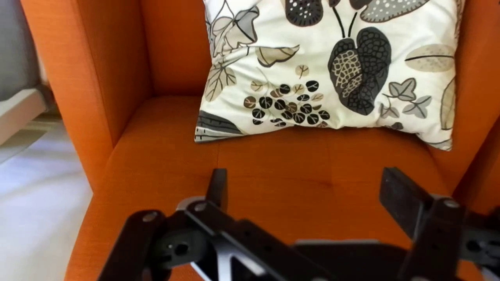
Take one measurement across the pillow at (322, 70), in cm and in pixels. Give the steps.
True size: about 38.1 cm
Edge pixels: (211, 67), (454, 75)
Size in the image = sqrt((454 - 211)^2 + (75 - 67)^2) = 243 px
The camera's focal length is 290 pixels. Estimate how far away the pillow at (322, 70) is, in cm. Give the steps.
Distance from the camera = focal length * true size / size in the image = 290 * 38.1 / 243 = 45.5 cm
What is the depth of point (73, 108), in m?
0.477
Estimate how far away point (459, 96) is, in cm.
45.0
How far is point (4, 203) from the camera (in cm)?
60.3
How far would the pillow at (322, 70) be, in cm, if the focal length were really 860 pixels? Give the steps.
Distance from the camera = focal length * true size / size in the image = 860 * 38.1 / 243 = 134.8 cm
